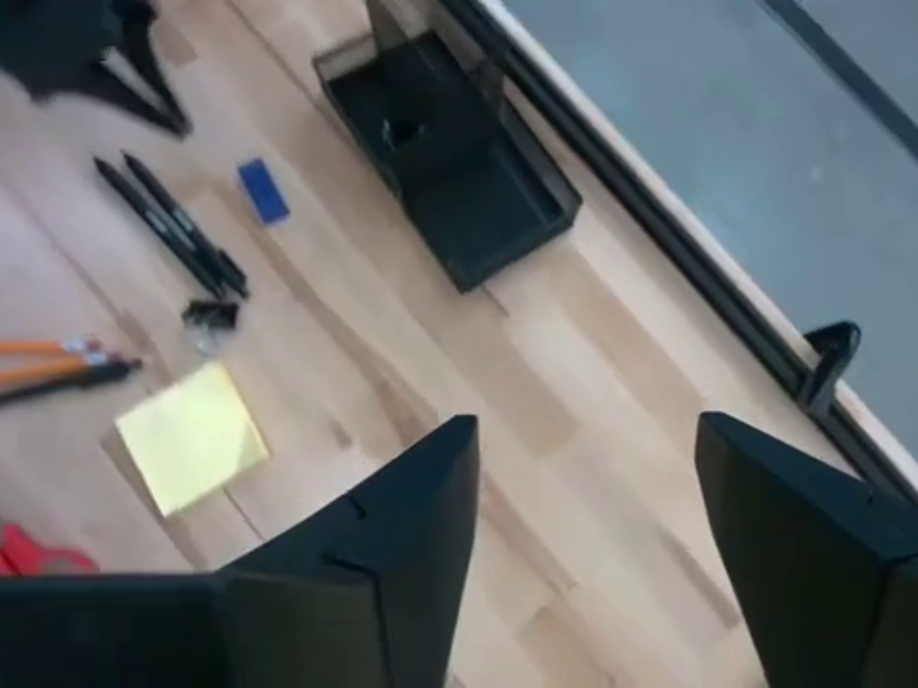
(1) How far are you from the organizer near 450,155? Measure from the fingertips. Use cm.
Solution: Around 40.9 cm to the organizer near 450,155.
